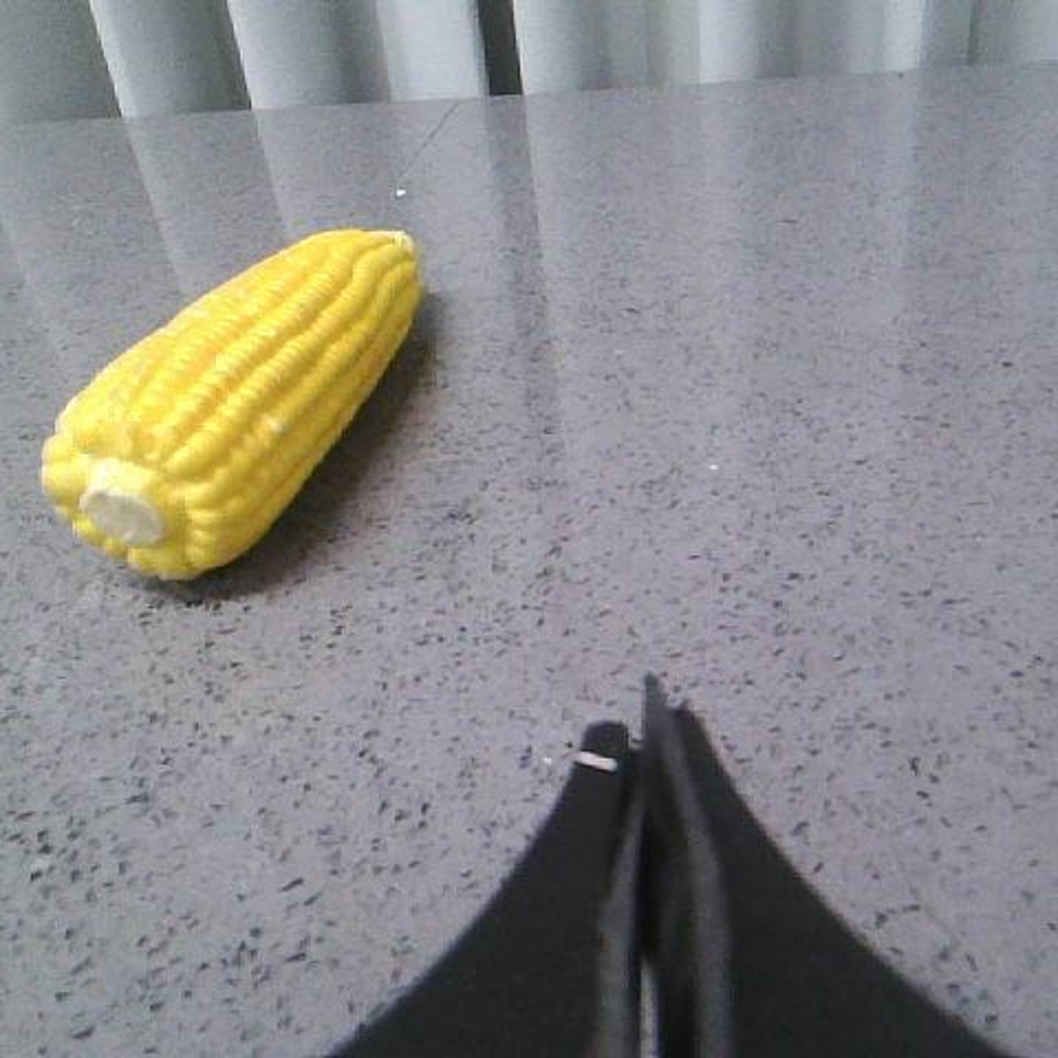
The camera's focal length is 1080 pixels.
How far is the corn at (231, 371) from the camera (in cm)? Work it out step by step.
Real size ~ 4.7 cm
Edges: (179, 316), (316, 462)
Apparent size = sqrt((316 - 179)**2 + (462 - 316)**2) = 200 px
Distance = focal length * real size / apparent size = 1080 * 4.7 / 200 = 25.4 cm
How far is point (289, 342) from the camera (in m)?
0.271
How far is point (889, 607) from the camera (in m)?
0.231
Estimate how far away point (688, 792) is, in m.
0.094
